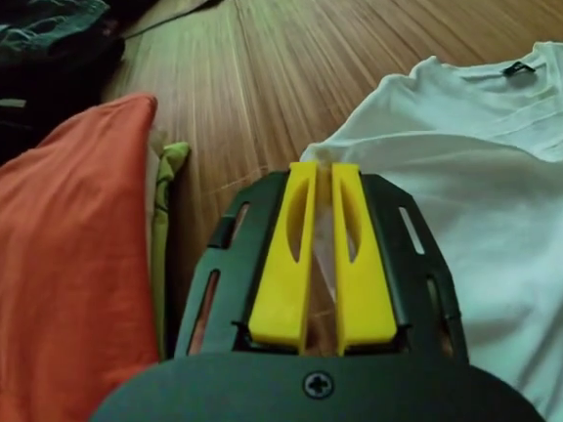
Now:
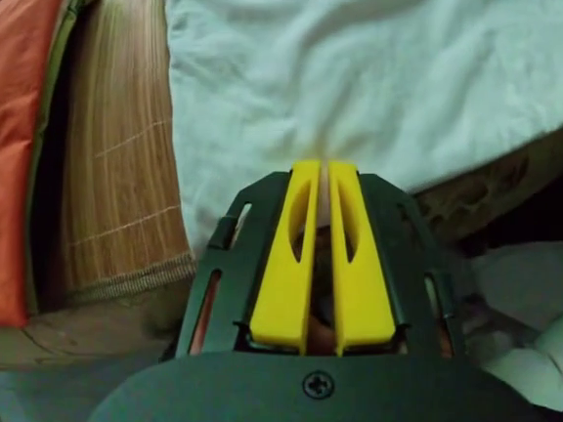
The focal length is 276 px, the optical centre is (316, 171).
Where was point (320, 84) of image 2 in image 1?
[502, 345]
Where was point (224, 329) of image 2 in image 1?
on the gripper
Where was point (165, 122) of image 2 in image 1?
hidden
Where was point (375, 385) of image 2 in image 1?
on the gripper
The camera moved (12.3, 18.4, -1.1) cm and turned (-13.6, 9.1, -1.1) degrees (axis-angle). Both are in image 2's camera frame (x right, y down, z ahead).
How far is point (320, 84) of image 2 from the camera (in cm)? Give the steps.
In image 1: (502, 345)
Lens distortion: too large to triangulate
Depth ≈ 24.4 cm
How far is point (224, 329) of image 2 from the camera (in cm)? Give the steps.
In image 1: it moves with the camera, so can't triangulate
Depth ≈ 6.0 cm
